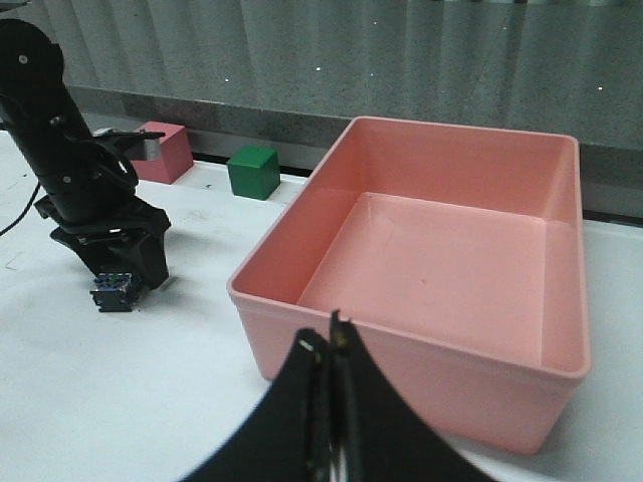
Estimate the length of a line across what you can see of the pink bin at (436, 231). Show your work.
Physical span ≈ 23.9 cm
Edge pixels: (280, 216), (585, 307)
Span in the image = √((585 - 280)² + (307 - 216)²) = 318 px
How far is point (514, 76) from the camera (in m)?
0.671
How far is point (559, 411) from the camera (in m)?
0.308
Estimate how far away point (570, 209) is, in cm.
44.0
